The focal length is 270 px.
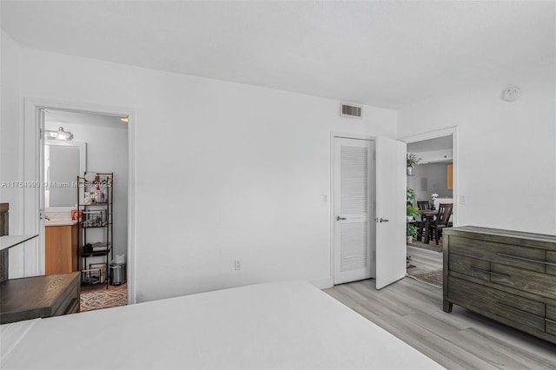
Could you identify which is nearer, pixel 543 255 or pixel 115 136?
pixel 543 255

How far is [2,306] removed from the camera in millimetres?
1370

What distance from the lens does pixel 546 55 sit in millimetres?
2412

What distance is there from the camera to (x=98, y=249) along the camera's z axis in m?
3.76

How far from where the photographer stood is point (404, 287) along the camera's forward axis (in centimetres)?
357

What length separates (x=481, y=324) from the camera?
2561mm

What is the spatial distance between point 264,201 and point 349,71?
1703mm

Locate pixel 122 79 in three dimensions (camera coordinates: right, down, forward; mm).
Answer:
(-1516, -1032, 2604)

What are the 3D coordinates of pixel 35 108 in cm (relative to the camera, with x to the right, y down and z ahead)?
(-214, -68, 235)

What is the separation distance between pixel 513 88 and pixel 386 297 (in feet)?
8.66

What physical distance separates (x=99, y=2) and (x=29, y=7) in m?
0.51

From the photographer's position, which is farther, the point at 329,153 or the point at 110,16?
the point at 329,153

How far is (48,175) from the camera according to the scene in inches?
150

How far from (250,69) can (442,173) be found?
9163mm

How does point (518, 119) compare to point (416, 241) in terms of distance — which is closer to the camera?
point (518, 119)

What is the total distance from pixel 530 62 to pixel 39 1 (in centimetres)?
405

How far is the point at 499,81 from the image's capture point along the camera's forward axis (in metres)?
2.84

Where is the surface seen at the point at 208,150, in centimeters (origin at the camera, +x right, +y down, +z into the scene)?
(-76, -38, 293)

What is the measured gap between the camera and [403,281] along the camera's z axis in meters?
3.79

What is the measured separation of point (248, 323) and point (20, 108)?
2635 mm

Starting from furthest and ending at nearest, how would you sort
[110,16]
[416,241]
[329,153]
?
[416,241] > [329,153] > [110,16]

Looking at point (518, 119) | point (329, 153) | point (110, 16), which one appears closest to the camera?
point (110, 16)

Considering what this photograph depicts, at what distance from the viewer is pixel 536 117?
8.38ft
